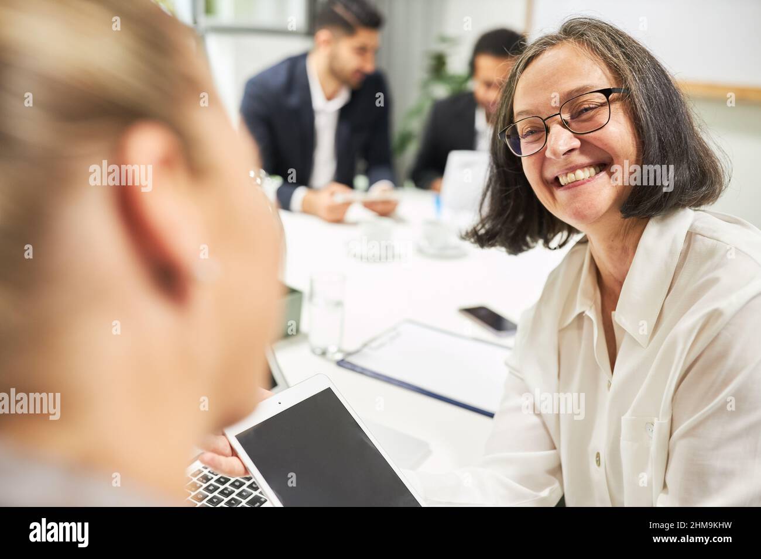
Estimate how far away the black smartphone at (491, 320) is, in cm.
114.5
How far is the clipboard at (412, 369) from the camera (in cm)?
97.3
